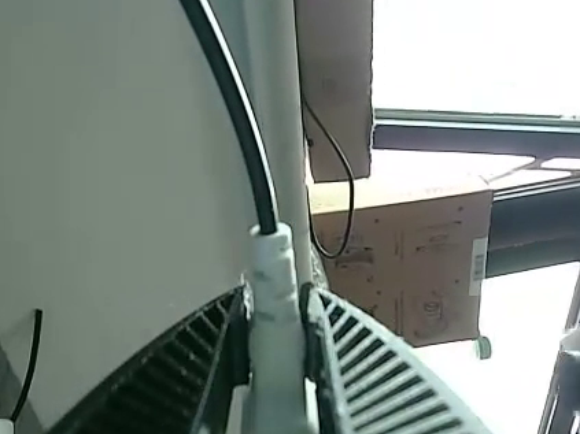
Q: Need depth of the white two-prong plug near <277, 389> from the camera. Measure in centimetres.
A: Approximately 12.3 cm
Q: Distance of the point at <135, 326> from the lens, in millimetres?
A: Approximately 526 mm
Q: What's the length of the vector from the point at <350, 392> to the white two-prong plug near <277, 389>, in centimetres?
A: Approximately 3.0 cm
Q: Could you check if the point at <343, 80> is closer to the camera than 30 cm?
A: No
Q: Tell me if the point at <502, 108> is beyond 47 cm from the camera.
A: Yes
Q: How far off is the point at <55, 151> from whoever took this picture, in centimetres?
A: Approximately 42.5 cm
